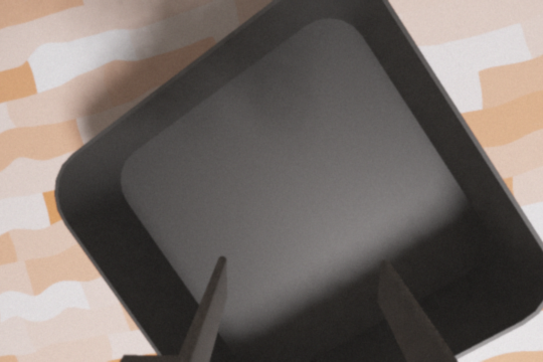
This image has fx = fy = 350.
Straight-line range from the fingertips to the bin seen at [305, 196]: 11.2 cm.
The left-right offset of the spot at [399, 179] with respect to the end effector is 7.2 cm to the right.
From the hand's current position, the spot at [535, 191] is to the right.
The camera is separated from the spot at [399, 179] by 23.9 cm.
